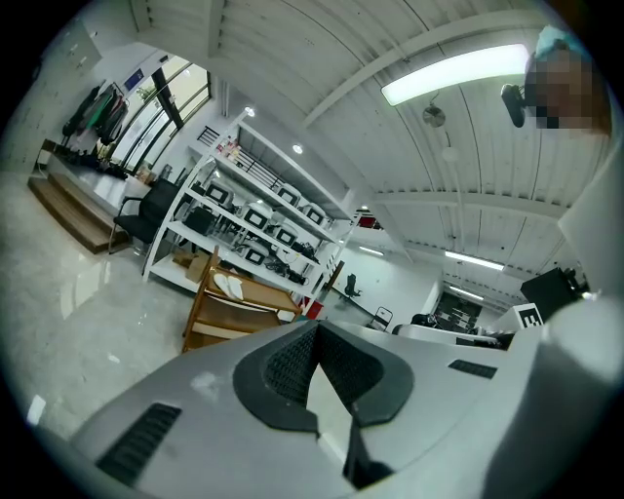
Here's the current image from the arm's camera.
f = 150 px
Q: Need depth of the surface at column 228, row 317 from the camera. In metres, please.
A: 0.827 metres.
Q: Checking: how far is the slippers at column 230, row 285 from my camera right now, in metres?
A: 0.735 metres.
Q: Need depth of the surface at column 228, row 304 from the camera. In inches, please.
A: 37.0 inches.
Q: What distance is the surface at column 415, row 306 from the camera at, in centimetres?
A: 390.0 centimetres.
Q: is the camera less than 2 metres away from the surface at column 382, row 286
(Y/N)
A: N.
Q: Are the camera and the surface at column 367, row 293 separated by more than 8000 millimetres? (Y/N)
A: N.
